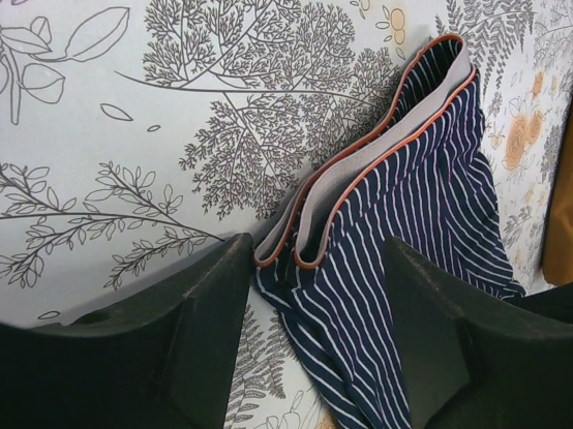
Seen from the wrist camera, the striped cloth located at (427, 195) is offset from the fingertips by 6.0 cm right.
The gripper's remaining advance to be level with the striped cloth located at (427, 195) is 6.0 cm.
